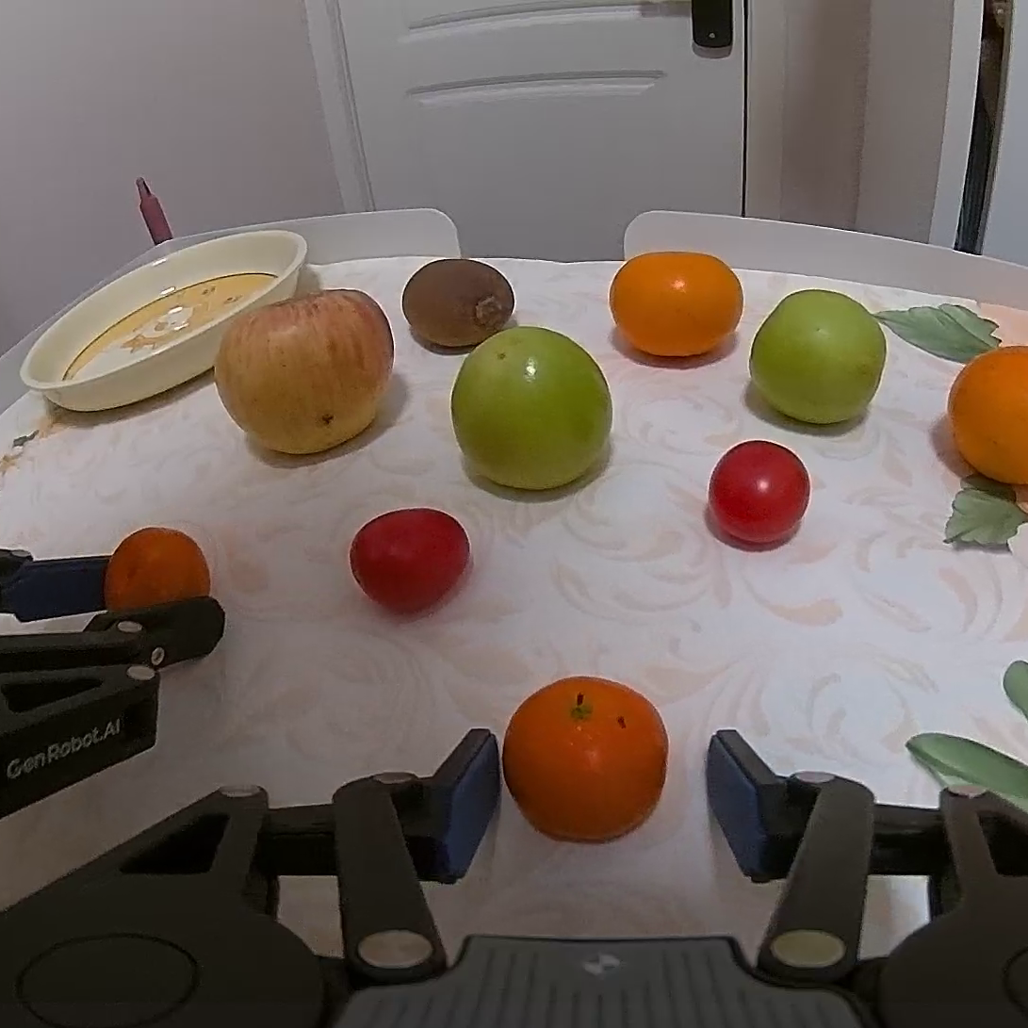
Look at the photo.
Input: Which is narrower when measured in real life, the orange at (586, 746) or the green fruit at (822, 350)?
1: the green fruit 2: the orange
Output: 2
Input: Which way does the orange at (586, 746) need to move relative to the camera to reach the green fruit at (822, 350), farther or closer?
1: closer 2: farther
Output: 2
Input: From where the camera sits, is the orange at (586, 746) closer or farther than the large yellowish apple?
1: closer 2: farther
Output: 1
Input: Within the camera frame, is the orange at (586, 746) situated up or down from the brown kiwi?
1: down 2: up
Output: 1
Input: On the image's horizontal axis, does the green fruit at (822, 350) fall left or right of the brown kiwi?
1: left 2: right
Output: 2
